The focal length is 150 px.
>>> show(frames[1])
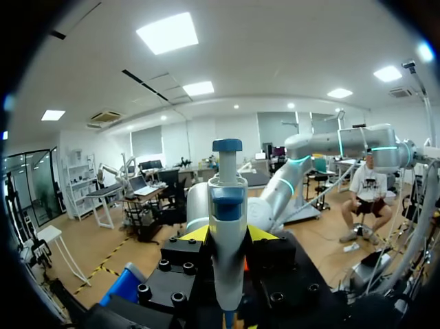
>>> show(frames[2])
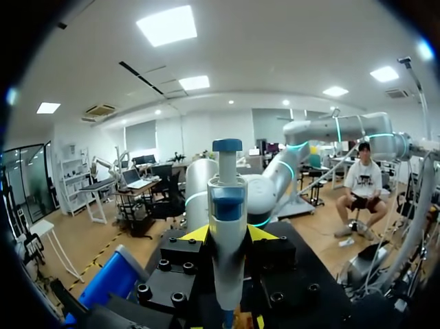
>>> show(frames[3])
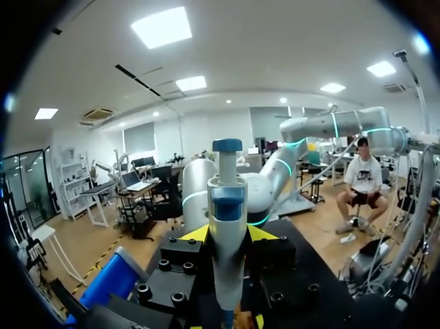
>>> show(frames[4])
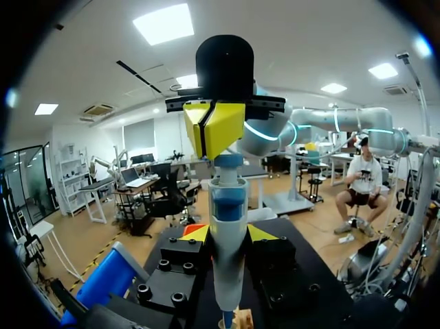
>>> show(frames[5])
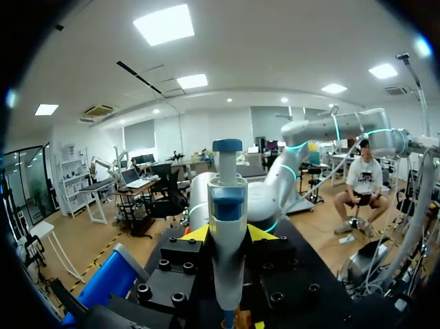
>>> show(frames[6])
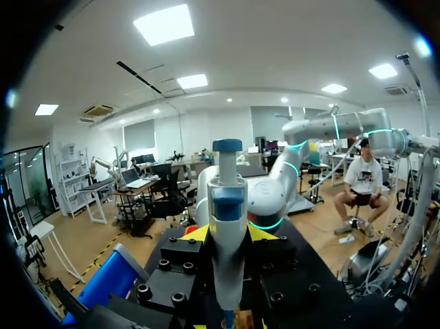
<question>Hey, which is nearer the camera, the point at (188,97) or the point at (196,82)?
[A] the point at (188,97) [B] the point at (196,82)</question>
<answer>B</answer>
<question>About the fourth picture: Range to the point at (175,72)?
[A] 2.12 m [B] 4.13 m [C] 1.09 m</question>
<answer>A</answer>
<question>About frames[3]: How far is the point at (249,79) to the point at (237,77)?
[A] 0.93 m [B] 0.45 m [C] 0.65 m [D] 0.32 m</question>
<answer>D</answer>
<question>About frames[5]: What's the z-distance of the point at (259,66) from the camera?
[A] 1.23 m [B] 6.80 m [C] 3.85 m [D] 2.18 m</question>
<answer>D</answer>
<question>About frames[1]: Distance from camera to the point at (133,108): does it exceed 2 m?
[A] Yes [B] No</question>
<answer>A</answer>
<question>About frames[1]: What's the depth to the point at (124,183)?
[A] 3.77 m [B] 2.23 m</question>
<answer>B</answer>
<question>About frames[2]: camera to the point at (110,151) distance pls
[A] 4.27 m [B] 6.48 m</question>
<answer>A</answer>
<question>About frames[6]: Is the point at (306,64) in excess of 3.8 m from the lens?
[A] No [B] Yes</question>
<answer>A</answer>
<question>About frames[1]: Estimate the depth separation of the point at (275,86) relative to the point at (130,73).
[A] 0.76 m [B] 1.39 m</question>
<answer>B</answer>
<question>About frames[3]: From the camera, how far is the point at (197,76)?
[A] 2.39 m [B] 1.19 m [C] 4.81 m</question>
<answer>A</answer>
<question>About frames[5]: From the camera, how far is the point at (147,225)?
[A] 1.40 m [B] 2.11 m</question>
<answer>B</answer>
